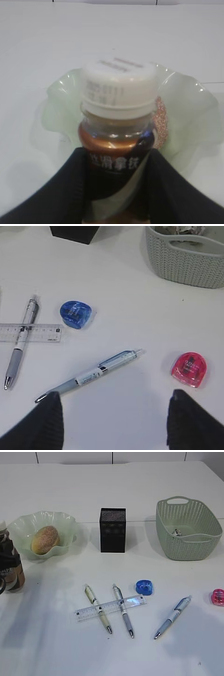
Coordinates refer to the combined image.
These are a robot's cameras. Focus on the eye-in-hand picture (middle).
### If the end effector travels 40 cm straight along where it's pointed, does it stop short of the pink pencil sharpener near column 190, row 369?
nope

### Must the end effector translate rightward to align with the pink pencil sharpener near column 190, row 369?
yep

